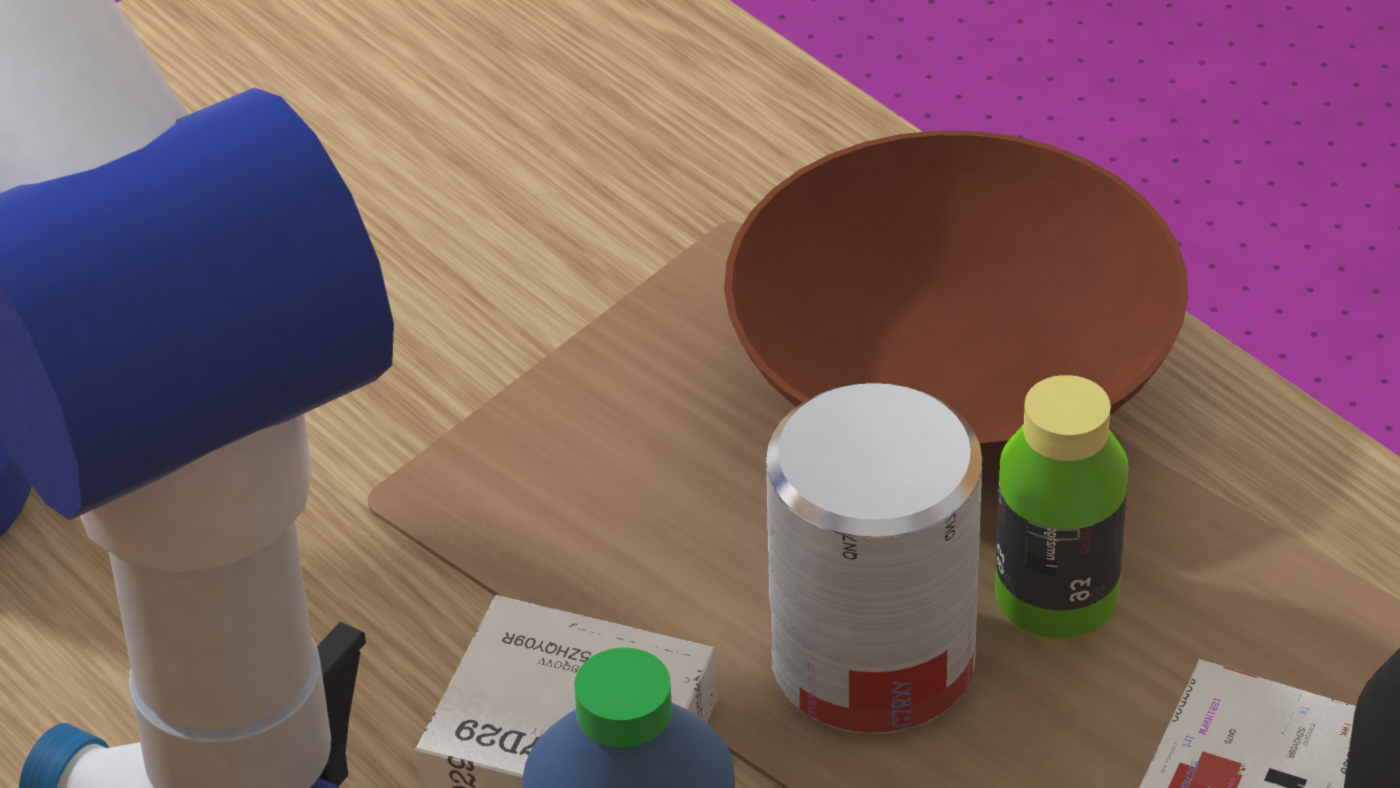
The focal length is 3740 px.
Of the point at (344, 326) and the bottle located at (1061, 512), which has the smaller depth? Use a full sentence.
Answer:
Of the point at (344, 326) and the bottle located at (1061, 512), the shallower in depth is the point at (344, 326).
How much distance separates the camera from the bowl located at (956, 276)? Use a full sentence.
Answer:
The bowl located at (956, 276) sits 1.50 meters from the camera.
please estimate depth for the point at (468, 346)
Use a full sentence.
Answer:
The z-distance from the camera to the point at (468, 346) is 1.49 meters.
